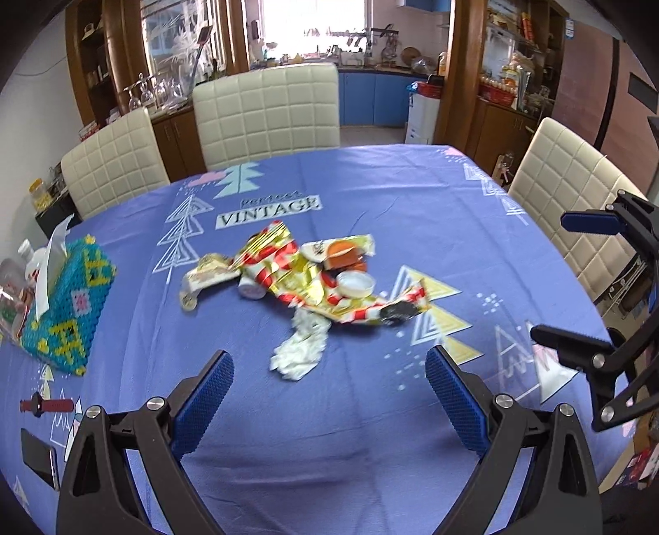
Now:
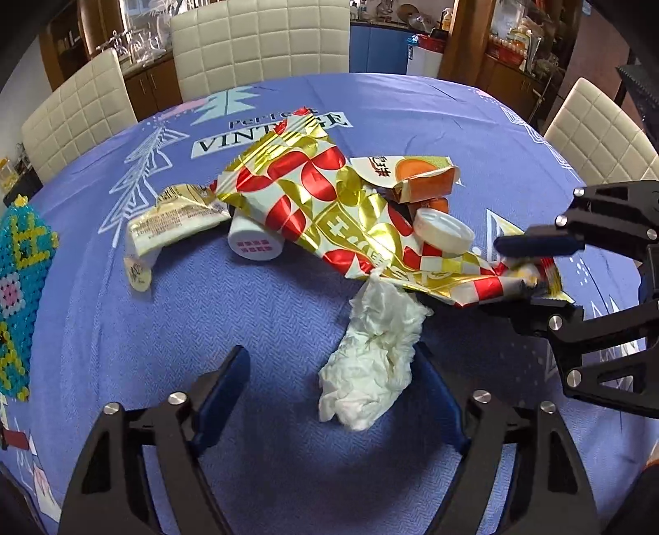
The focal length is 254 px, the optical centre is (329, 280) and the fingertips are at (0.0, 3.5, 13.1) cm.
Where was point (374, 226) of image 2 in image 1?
[311, 283]
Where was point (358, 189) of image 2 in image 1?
[304, 263]
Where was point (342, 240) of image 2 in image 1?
[292, 290]
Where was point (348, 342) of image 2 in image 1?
[291, 338]
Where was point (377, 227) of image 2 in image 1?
[312, 283]
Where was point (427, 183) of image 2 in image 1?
[341, 259]
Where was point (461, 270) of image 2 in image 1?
[360, 306]
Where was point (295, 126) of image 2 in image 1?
[273, 230]
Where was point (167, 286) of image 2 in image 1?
[204, 308]
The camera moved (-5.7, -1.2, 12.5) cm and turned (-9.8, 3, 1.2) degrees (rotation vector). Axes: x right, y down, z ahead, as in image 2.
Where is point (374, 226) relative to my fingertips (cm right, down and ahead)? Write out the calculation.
Same point in image 1: (311, 283)
Lens distortion: small
Corrected for the turn = (311, 283) rotated by (9.8, -3, -1.2) degrees = (297, 240)
Shift in x = 297 − 374 = -77 px
Pixels from centre = 297 − 329 = -32 px
Depth = (focal length × move right − pixels from centre × move ahead) / shift = (254 × (-5.7) − (-32) × 12.5) / (-77) = (-1447.8 − (-400)) / (-77) = -1047.8 / (-77) = 13.6 cm
Right of the camera = (x − centre x) × depth / focal length = (374 − 329) × 13.6 / 254 = 2.4 cm
Down from the camera = (y − centre y) × depth / focal length = (226 − 280) × 13.6 / 254 = -2.9 cm
From the fingertips = (right, down, depth) − fingertips = (2.4, -2.9, 13.6) − (0.0, 3.5, 13.1) = (2.4, -6.4, 0.5) cm
Between the fingers? no
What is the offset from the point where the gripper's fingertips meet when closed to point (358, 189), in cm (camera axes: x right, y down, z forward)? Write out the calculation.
Same point in image 1: (304, 263)
Lens distortion: small
Corrected for the turn = (304, 263) rotated by (9.8, -3, -1.2) degrees = (289, 219)
Shift in x = 289 − 358 = -69 px
Pixels from centre = 289 − 329 = -40 px
Depth = (focal length × move right − pixels from centre × move ahead) / shift = (254 × (-5.7) − (-40) × 12.5) / (-69) = (-1447.8 − (-500)) / (-69) = -947.8 / (-69) = 13.7 cm
Right of the camera ≈ 1.6 cm
Down from the camera ≈ -5.2 cm
From the fingertips = (right, down, depth) − fingertips = (1.6, -5.2, 13.7) − (0.0, 3.5, 13.1) = (1.6, -8.7, 0.6) cm
Between the fingers? no
